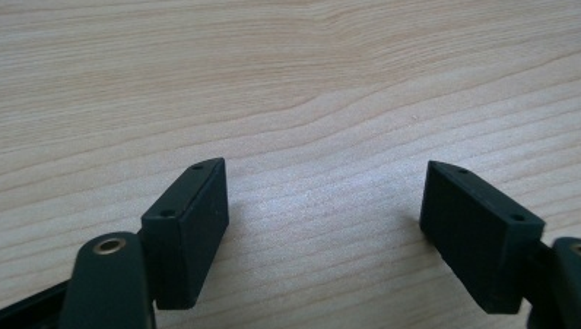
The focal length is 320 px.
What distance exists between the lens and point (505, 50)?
148 millimetres

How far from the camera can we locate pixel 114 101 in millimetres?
134

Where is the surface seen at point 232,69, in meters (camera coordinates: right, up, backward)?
(-0.026, 0.043, -0.143)

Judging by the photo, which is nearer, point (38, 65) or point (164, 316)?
point (164, 316)

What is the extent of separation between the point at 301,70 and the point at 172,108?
58mm

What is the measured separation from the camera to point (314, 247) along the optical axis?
104mm

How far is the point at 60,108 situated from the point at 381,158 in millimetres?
133

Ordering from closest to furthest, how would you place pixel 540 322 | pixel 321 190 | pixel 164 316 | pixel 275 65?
1. pixel 540 322
2. pixel 164 316
3. pixel 321 190
4. pixel 275 65

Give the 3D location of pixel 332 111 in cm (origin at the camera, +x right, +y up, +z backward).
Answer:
(1.7, 2.2, -13.1)

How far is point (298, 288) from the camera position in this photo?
98mm

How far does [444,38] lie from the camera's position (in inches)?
5.99

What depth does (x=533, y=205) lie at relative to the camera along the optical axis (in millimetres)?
111

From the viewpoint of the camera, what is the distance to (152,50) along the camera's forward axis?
14.9 cm

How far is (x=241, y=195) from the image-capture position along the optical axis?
113 millimetres

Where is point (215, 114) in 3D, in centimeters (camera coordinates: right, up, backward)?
(-3.1, 2.0, -13.0)

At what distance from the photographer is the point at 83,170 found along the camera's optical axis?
11.8 centimetres

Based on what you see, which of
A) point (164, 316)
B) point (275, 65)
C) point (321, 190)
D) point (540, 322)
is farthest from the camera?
point (275, 65)

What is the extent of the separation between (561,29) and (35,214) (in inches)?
9.56

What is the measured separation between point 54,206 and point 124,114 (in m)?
0.043

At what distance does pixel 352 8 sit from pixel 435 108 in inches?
2.84

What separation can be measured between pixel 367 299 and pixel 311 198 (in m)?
0.037

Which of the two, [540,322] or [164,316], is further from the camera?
[164,316]

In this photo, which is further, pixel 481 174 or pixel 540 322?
pixel 481 174
